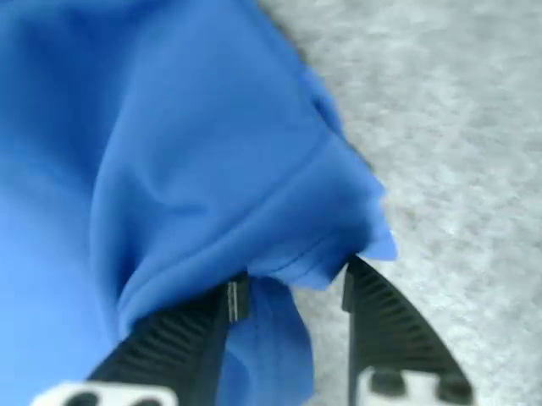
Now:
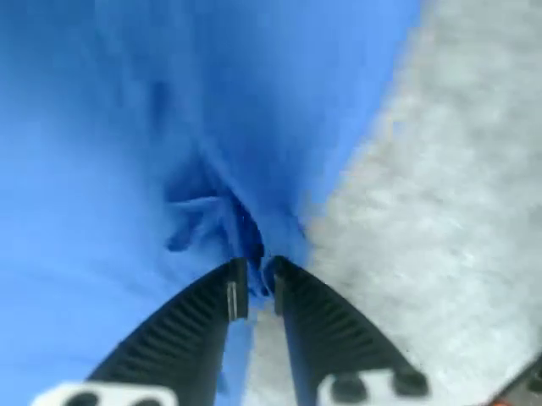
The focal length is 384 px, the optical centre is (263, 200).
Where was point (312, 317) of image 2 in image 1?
on the gripper
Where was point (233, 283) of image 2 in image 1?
on the gripper
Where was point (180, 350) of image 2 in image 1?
on the gripper
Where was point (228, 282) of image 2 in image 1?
on the gripper
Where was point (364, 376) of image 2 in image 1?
on the gripper
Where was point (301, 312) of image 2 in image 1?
on the gripper
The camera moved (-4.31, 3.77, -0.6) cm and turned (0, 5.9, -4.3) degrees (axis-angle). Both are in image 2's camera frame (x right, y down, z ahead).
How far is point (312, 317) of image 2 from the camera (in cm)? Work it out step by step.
Match in image 1: it moves with the camera, so can't triangulate
Depth by eye ~ 10.1 cm
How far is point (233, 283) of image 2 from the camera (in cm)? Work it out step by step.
Match in image 1: it moves with the camera, so can't triangulate
Depth by eye ~ 12.0 cm
